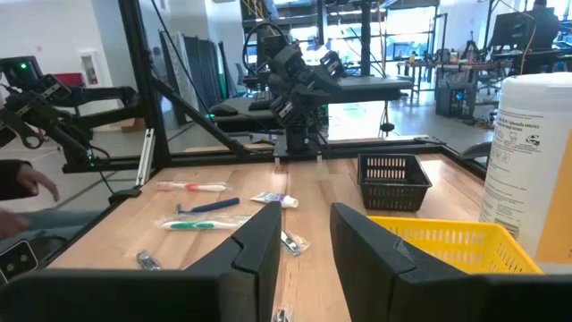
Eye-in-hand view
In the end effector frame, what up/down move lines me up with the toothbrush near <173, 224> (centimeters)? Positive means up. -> -20.8
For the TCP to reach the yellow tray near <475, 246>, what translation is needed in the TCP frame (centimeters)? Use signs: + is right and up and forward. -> 21.2, -15.3, 18.4
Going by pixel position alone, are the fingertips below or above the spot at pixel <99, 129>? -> Below.
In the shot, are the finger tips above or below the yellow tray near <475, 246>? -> Above.
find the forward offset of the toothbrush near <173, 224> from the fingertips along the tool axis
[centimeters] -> 31.5
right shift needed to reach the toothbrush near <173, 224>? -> No.
